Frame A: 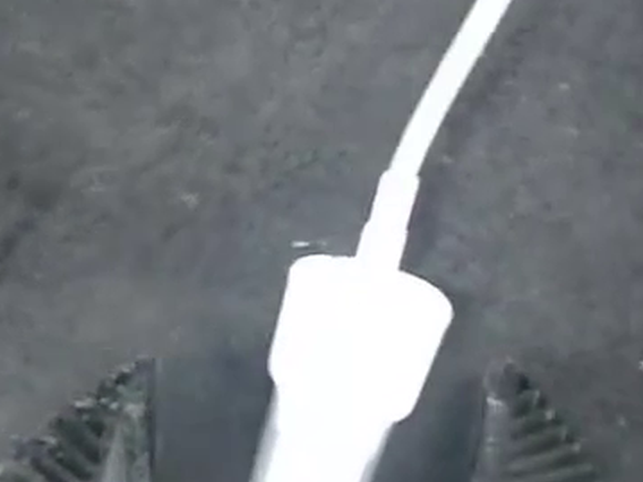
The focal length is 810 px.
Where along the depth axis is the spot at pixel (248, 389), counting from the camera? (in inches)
5.4 inches
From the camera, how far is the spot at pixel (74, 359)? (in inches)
5.3 inches
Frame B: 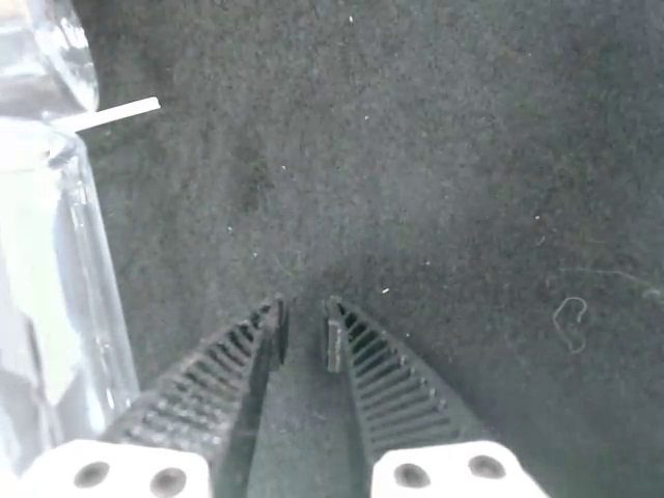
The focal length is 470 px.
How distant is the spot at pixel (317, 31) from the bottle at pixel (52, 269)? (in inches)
4.6 inches
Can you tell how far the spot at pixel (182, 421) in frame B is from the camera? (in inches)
3.2 inches
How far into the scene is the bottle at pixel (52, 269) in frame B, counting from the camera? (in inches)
6.0 inches
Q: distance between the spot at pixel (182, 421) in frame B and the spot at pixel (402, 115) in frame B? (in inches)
4.4 inches
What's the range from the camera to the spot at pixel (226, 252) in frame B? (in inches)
6.1 inches
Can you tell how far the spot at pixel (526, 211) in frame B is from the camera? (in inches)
5.9 inches
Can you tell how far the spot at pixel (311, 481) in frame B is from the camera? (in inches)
6.1 inches
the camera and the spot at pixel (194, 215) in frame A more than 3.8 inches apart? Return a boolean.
true
